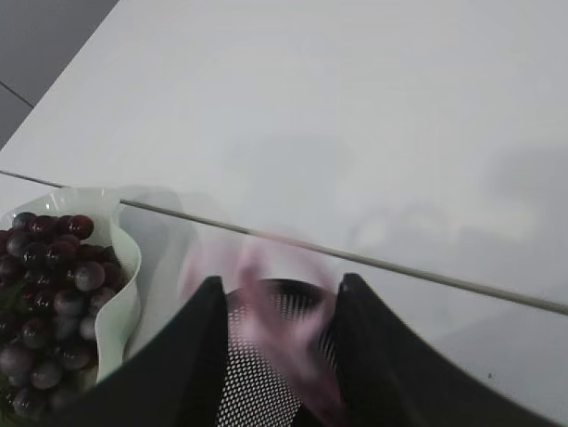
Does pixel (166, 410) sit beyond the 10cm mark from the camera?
no
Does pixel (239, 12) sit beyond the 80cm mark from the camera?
no
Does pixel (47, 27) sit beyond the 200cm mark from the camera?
no
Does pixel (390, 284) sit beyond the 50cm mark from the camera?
no
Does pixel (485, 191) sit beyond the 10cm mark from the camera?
yes
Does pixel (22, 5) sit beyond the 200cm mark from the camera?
no
